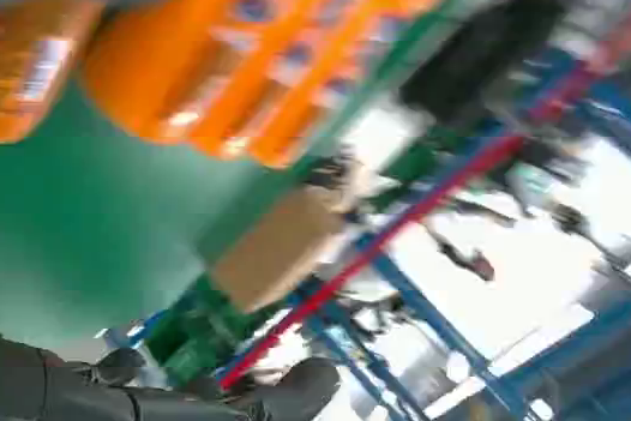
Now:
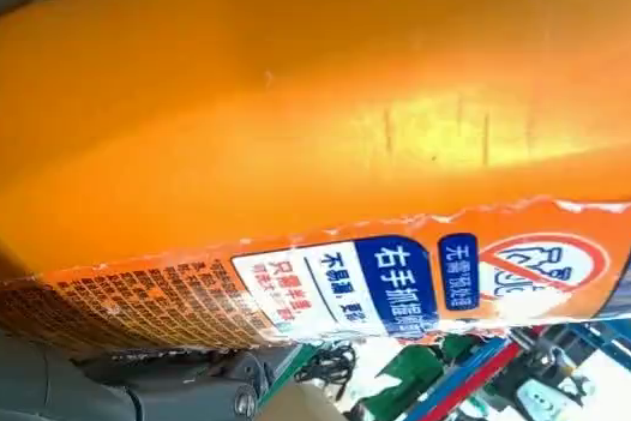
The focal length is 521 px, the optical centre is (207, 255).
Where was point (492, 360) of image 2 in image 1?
[488, 149]
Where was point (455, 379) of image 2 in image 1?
[450, 170]
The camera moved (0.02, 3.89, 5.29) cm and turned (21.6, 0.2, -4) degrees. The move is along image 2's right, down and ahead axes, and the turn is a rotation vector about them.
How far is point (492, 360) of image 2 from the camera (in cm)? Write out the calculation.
Same point in image 1: (488, 149)
Lens distortion: small
With the camera's turn undone = (488, 149) rotated by (-21.6, -0.2, 4) degrees = (486, 368)
Parallax in y = 368 - 360 = 8 px, too small to triangulate
Estimated depth ≈ 236.0 cm
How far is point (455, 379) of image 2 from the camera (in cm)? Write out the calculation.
Same point in image 1: (450, 170)
Lens distortion: small
With the camera's turn undone = (450, 170) rotated by (-21.6, -0.2, 4) degrees = (450, 386)
Parallax in y = 386 - 379 = 7 px, too small to triangulate
Estimated depth ≈ 242.8 cm
